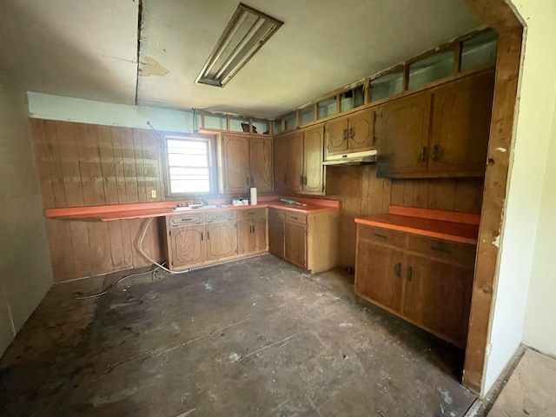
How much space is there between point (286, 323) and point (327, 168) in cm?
208

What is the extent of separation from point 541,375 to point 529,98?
73.1 inches

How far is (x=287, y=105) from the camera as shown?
352cm

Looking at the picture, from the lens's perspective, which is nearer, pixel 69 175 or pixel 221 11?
pixel 221 11

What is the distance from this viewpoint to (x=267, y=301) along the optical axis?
2.56m

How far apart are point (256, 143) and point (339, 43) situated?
2439 millimetres

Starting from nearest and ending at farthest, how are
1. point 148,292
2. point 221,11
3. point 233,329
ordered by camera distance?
point 221,11, point 233,329, point 148,292

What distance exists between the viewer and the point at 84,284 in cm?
304

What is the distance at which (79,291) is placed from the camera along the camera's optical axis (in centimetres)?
285

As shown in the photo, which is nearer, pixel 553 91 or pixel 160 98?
pixel 553 91

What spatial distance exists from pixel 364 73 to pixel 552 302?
2538 mm

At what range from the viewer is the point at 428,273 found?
75.5 inches

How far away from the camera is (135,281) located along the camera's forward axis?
3109mm

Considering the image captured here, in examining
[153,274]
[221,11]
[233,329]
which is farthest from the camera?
[153,274]

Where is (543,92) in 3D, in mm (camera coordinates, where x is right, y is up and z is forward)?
(1679, 734, 1458)

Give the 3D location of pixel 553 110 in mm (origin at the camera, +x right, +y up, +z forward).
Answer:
(1948, 690, 1628)

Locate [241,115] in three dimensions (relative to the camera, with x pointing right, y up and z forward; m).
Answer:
(-0.64, 1.63, 4.02)

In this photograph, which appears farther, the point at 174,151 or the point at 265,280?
the point at 174,151

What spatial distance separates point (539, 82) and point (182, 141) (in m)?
3.98

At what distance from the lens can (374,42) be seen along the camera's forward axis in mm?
1875

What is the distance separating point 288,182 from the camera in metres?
3.94

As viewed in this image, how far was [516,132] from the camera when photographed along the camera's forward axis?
4.15 ft

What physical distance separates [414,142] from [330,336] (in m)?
1.94
